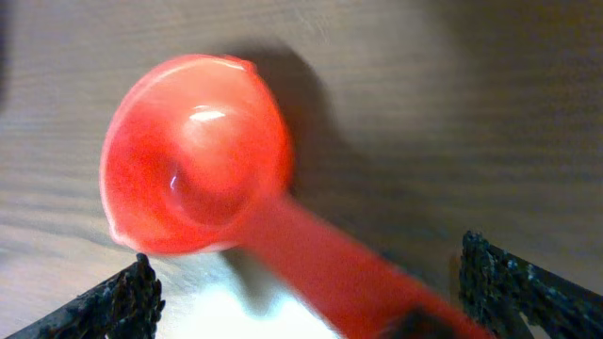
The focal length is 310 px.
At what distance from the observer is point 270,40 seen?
12.6cm

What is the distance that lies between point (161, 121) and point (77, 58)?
0.072 metres

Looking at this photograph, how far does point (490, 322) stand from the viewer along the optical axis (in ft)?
0.242

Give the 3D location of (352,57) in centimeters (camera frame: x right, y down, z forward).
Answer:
(2.1, -4.3, 11.8)

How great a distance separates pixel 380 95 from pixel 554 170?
0.206 feet

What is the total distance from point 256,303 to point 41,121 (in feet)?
0.459

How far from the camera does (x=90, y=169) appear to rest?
0.143m

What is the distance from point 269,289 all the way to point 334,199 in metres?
0.044

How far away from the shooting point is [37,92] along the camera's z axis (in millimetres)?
154

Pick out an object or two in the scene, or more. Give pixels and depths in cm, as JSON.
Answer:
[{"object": "scoop", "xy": [193, 154], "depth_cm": 12.4}]

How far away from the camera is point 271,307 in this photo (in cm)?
12.0

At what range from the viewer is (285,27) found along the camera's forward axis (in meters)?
0.125

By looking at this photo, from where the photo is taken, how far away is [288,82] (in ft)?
0.405

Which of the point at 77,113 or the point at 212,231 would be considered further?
the point at 77,113

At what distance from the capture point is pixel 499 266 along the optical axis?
0.252 ft

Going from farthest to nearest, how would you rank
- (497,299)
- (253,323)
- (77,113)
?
(77,113)
(253,323)
(497,299)

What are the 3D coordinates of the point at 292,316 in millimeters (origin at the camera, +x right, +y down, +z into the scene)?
(-2, 58, 118)

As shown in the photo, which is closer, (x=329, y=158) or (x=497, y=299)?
(x=497, y=299)
